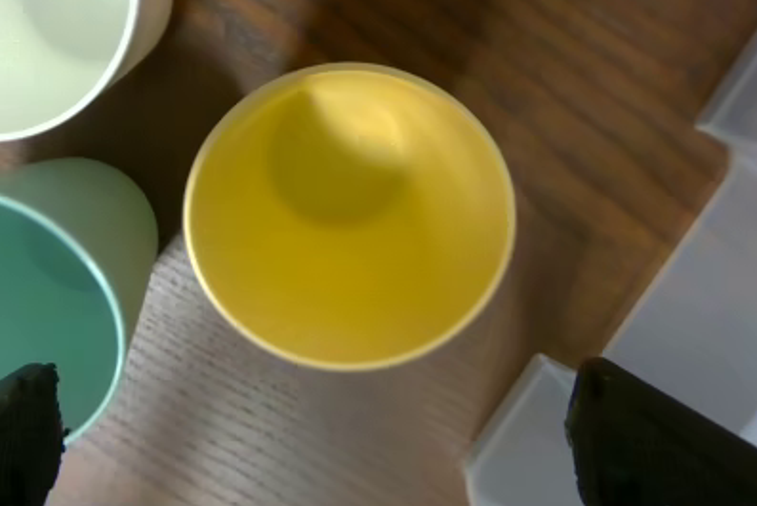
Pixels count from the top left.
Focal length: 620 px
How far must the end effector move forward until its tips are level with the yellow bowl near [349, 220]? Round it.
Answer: 0.13 m
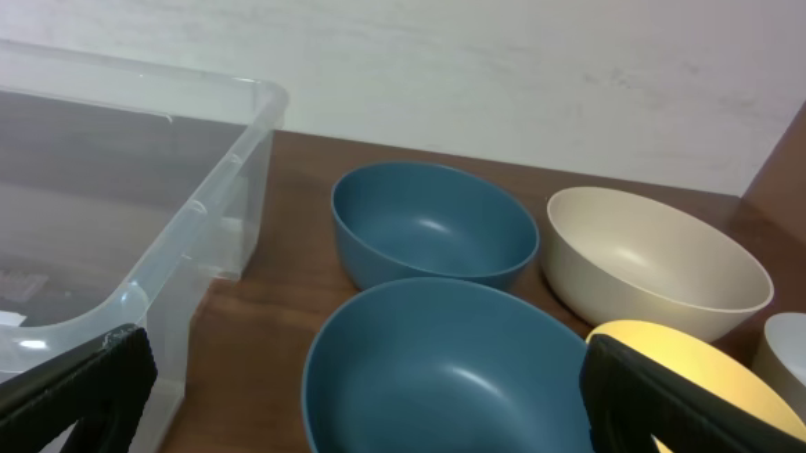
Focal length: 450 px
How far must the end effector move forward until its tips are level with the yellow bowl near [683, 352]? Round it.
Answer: 0.16 m
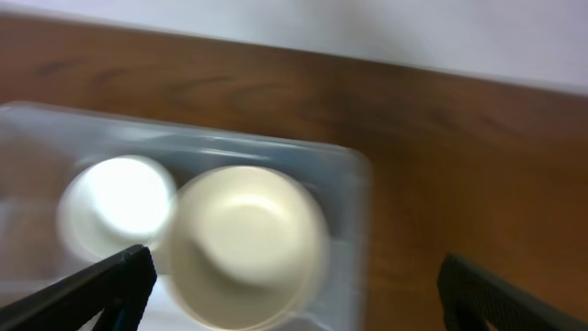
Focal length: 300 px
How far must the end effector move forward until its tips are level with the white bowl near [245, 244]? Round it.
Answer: 0.23 m
